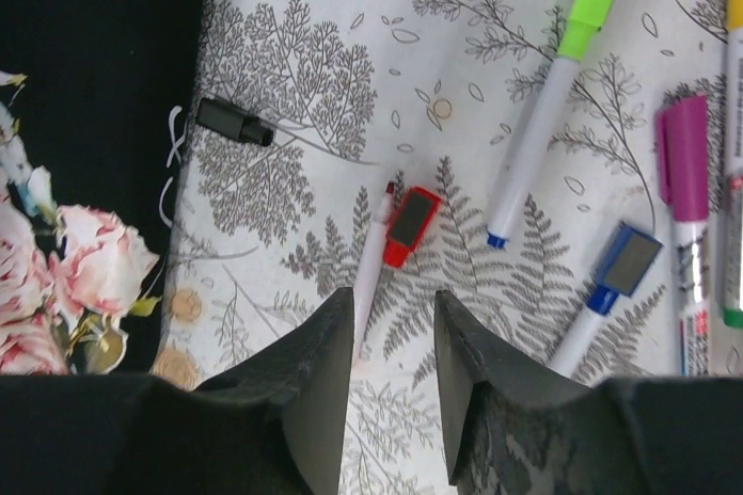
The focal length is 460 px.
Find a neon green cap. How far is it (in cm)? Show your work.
Pixel: (590, 6)
Endpoints: (570, 12), (603, 24)
Apparent span = sqrt((603 - 570)^2 + (24 - 12)^2) = 35 px
Physical span ≈ 1.1 cm
Distance from the camera = focal length * physical span / apparent span = 460 * 1.1 / 35 = 14.5 cm
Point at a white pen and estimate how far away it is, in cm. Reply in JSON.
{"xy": [374, 243], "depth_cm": 19.8}
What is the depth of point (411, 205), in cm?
18.1
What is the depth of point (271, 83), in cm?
20.0
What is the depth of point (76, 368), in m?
0.216
